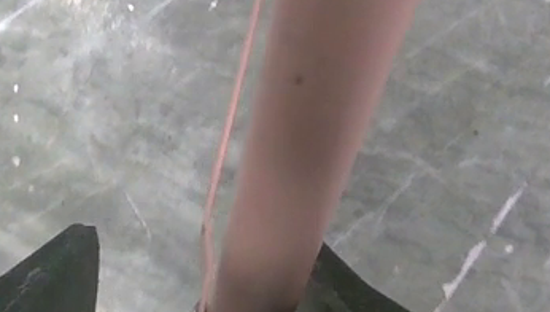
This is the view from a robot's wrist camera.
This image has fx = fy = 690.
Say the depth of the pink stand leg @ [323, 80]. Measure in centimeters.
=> Approx. 8.0 cm
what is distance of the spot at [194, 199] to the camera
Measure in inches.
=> Approx. 9.5 in
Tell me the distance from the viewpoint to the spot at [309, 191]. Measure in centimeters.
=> Approx. 9.4 cm
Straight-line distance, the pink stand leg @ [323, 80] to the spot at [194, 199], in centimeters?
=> Approx. 16.5 cm
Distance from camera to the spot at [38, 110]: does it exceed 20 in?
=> No
